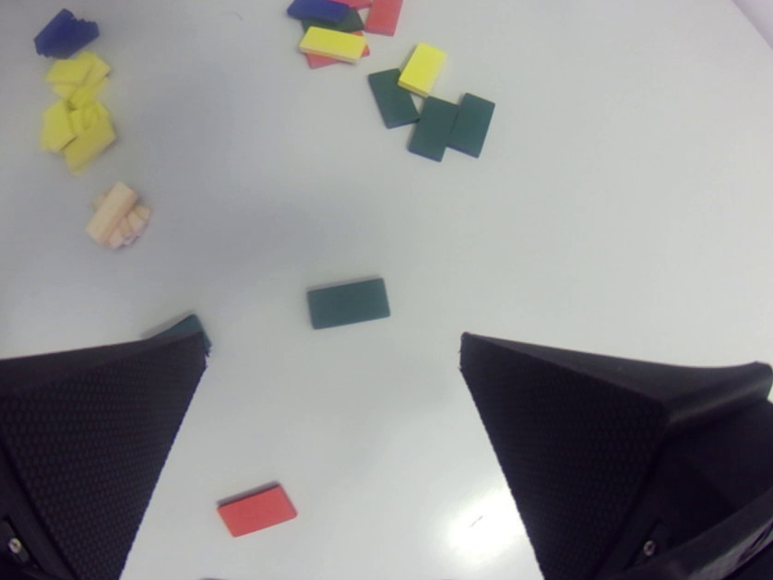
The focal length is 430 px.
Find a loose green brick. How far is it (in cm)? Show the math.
Pixel: (349, 303)
Opposite edges: (308, 310), (387, 296)
Size in the image = sqrt((387 - 308)^2 + (310 - 296)^2) = 80 px
Actual size ≈ 4.3 cm
Distance from the camera = focal length * actual size / size in the image = 430 * 4.3 / 80 = 23.1 cm
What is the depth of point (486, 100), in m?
0.252
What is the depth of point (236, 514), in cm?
19.4
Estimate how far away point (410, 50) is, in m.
0.274
